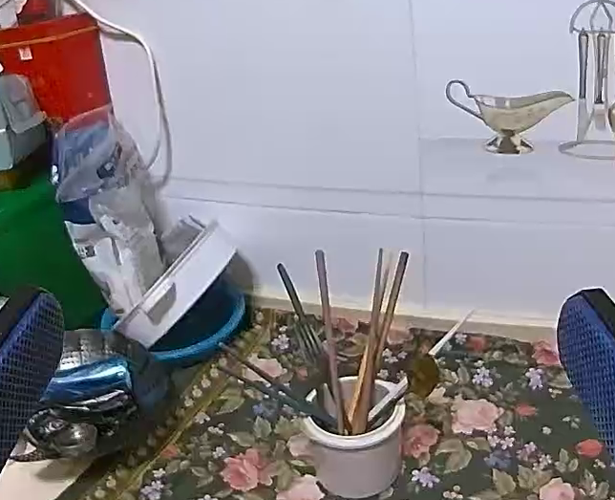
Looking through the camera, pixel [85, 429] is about 584 mm away.
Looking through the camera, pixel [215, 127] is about 723 mm away.
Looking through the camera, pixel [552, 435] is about 566 mm away.
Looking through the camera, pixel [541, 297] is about 664 mm away.
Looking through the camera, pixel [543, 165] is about 587 mm away.
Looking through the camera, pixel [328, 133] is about 666 mm away.
